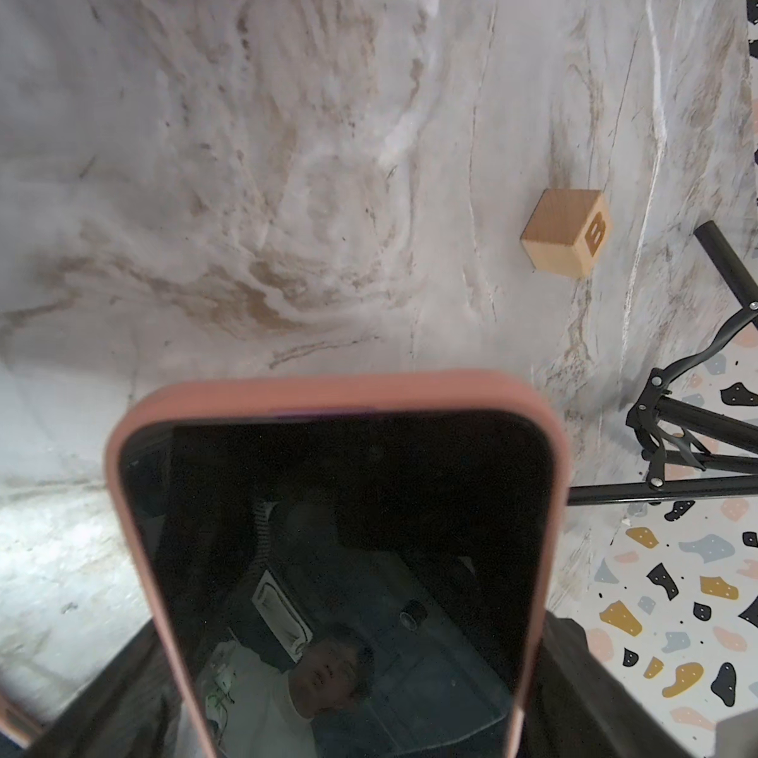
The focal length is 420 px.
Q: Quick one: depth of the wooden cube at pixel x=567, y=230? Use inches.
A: About 8.3in from the camera.
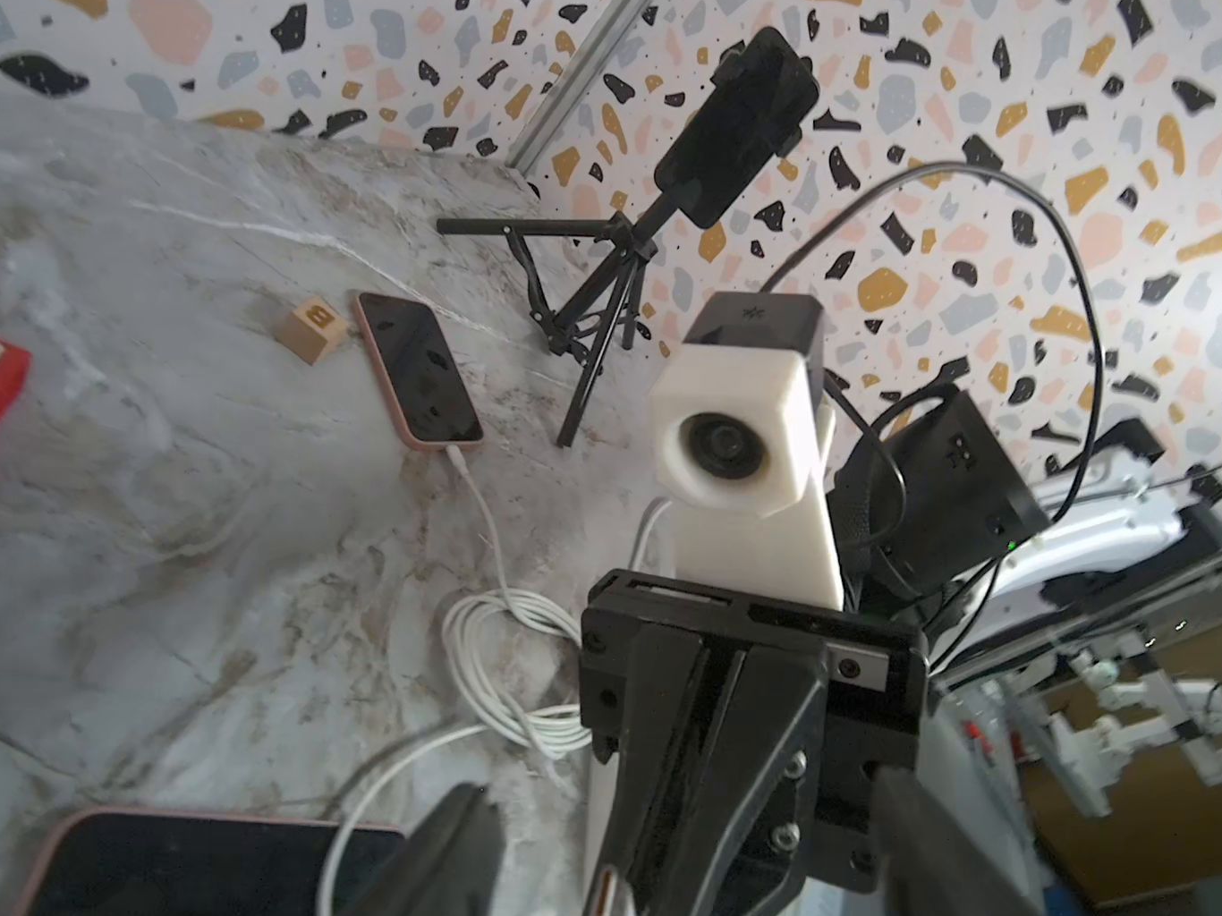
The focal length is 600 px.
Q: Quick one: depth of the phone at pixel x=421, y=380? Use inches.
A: About 20.1in from the camera.
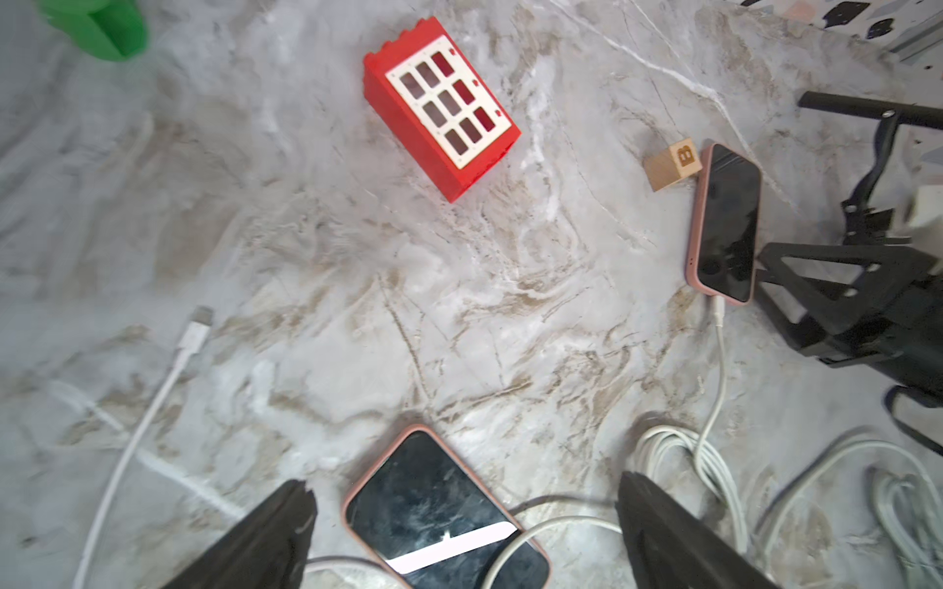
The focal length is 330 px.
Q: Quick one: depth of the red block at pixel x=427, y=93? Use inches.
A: About 8.6in from the camera.
